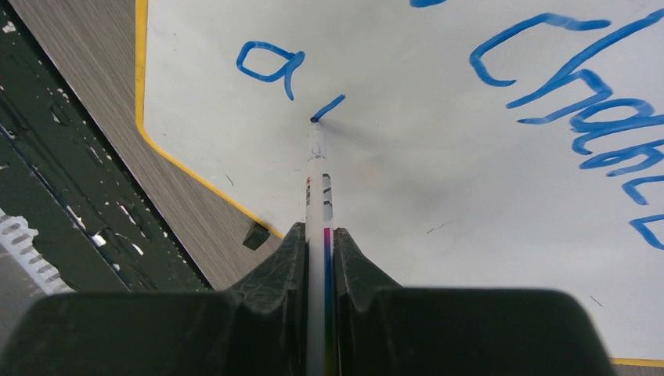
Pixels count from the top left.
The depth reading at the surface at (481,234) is 7.2 inches.
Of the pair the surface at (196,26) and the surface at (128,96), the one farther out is the surface at (128,96).
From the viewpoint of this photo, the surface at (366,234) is 9.2 inches away.
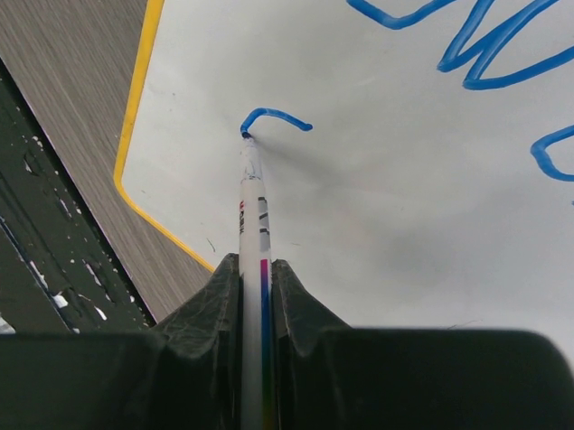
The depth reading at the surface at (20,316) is 12.0 inches.
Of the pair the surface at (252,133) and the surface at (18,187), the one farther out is the surface at (18,187).
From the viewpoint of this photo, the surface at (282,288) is 4.3 inches away.
